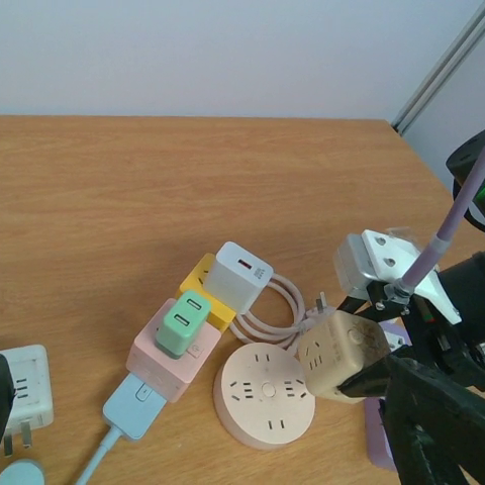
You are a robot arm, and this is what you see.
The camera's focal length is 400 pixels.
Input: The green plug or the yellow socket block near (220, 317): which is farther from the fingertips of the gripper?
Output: The yellow socket block
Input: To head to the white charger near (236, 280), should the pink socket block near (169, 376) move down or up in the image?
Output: Up
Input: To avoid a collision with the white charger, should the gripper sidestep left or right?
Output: Left
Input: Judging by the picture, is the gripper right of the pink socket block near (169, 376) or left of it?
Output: Right
